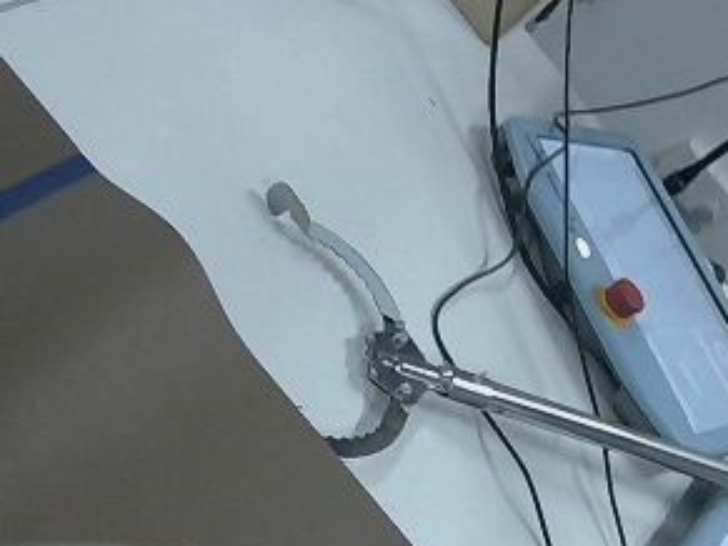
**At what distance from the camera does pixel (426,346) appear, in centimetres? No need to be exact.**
~73 centimetres

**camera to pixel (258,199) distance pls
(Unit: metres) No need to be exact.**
~0.70 metres

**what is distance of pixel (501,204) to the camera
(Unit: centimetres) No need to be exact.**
~89 centimetres

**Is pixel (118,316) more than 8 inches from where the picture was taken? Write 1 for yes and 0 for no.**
1

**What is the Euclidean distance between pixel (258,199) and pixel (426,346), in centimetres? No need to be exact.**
~14 centimetres

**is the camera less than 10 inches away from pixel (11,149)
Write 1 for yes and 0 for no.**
0

